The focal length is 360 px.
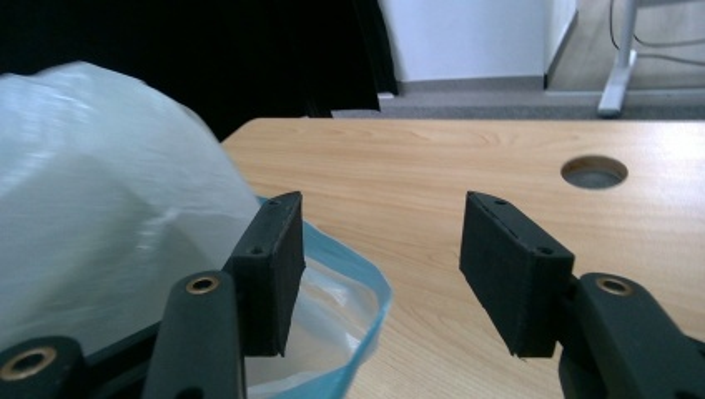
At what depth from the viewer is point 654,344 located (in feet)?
0.170

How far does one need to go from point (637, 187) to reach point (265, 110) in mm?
1334

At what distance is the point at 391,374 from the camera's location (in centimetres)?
23.7

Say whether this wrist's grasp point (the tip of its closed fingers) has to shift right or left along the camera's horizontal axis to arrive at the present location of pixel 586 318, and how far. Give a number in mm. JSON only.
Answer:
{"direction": "right", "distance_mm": 31}

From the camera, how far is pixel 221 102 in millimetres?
1303

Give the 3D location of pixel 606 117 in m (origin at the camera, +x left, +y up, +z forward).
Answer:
(-0.928, 0.298, 1.309)

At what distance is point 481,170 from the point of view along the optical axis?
1.196ft

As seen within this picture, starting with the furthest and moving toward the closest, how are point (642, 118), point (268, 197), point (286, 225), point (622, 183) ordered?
point (642, 118)
point (268, 197)
point (622, 183)
point (286, 225)

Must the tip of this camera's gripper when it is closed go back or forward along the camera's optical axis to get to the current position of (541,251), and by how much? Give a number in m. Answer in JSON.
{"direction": "back", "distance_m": 0.042}

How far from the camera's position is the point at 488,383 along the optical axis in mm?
215

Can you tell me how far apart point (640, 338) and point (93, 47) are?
1266 mm

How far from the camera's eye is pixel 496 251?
0.083m

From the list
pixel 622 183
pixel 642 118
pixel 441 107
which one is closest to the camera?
pixel 622 183

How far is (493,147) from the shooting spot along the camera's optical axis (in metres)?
0.389

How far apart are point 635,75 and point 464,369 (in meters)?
1.739

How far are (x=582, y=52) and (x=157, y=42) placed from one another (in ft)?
5.886

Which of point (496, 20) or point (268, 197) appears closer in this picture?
point (268, 197)

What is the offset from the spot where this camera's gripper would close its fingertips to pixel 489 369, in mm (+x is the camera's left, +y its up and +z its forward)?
(-76, -98, 108)

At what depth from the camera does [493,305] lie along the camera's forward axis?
0.086 meters

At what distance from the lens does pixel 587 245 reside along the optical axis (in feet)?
0.867

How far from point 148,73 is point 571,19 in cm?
197.2

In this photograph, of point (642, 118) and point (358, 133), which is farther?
point (642, 118)

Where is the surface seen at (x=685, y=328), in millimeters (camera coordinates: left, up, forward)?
(-190, -74, 205)

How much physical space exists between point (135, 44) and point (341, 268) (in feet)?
3.608

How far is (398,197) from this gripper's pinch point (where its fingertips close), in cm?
26.4

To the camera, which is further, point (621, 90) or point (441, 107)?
point (441, 107)

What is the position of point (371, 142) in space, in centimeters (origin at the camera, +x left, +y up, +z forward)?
(-2.6, 7.4, 47.5)
